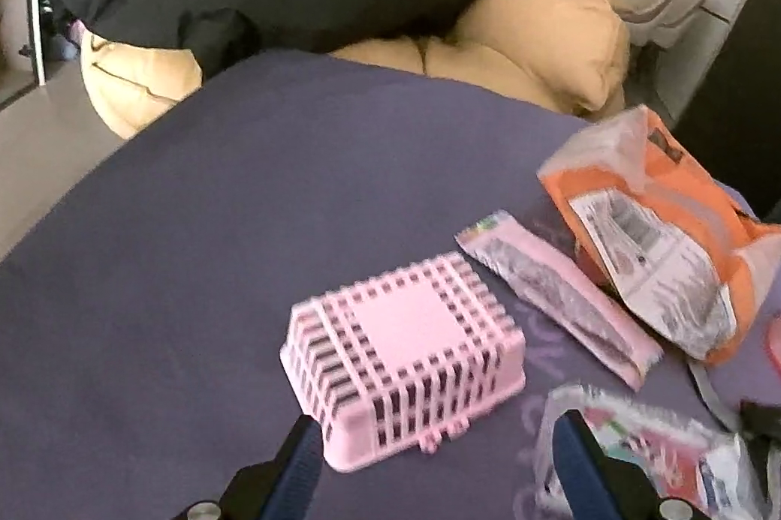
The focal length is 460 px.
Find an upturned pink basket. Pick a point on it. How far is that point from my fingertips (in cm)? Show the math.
Where the fingertips would meet: pixel (434, 433), depth ≈ 13.1 cm
Upturned pink basket: pixel (403, 351), depth ≈ 14.9 cm
Ahead = object depth - fingertip depth = 14.9 - 13.1 = 1.8 cm
Right of the fingertips ≈ -1.0 cm
Down from the fingertips ≈ -2.3 cm
Distance = √(ahead² + right² + down²) = √(1.8² + (-1.0)² + (-2.3)²) = 3.1 cm
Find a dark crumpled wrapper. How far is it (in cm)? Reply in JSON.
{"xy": [775, 426], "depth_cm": 17.8}
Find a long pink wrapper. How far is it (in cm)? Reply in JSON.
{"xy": [553, 291], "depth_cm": 21.8}
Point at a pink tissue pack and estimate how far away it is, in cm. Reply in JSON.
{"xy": [658, 460], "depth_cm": 17.1}
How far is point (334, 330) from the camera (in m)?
0.15
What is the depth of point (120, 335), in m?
0.16
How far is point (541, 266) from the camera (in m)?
0.22
